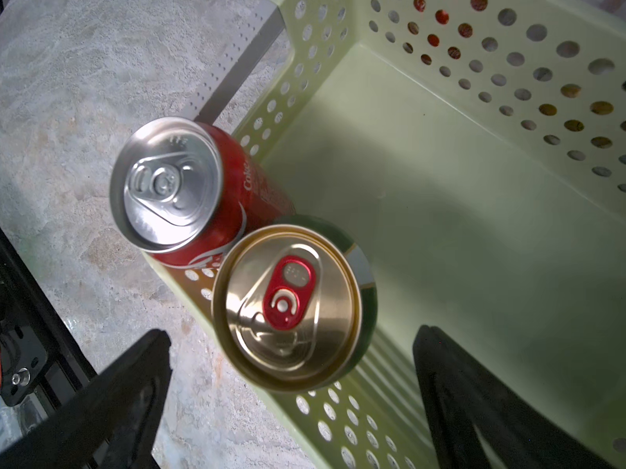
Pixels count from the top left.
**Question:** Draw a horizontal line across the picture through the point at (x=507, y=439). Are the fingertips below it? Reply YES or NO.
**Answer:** NO

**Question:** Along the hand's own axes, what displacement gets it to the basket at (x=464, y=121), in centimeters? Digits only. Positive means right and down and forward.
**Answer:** 12.6, -6.9, 14.3

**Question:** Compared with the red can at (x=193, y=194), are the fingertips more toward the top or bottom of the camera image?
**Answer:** bottom

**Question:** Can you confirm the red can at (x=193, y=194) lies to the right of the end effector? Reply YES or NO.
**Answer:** NO

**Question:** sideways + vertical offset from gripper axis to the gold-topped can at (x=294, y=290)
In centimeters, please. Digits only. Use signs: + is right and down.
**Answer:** 0.2, -3.1

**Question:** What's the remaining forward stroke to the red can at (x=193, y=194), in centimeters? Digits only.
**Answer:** 3.7

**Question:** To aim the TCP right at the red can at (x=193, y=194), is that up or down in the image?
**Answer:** up

